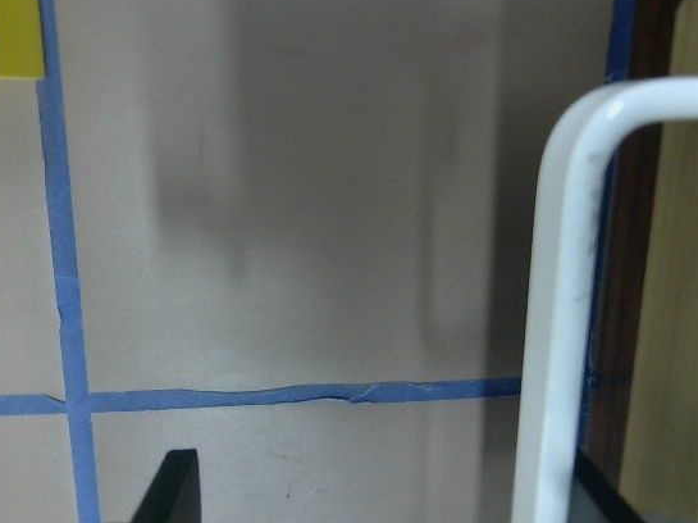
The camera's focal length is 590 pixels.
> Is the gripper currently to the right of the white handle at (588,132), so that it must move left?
No.
